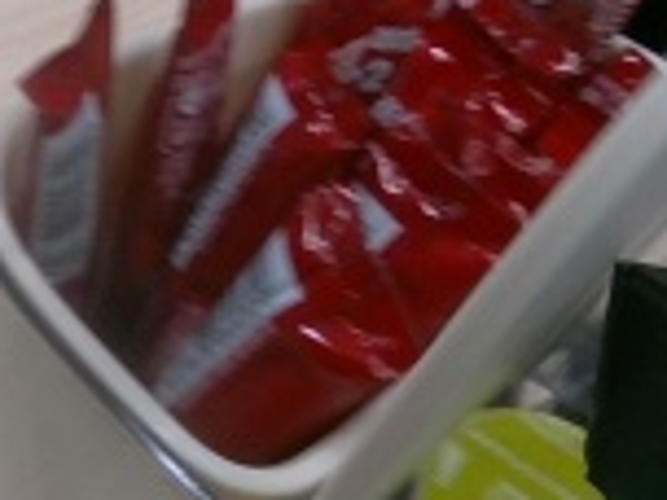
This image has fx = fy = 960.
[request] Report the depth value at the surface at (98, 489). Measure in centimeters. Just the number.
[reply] 12.1
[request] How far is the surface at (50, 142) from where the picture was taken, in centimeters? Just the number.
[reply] 11.7
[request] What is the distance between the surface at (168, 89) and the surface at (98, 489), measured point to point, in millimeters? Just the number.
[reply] 59
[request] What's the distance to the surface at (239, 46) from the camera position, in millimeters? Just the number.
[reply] 169
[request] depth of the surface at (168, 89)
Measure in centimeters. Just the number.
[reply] 14.1
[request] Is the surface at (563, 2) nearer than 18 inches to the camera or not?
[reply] yep
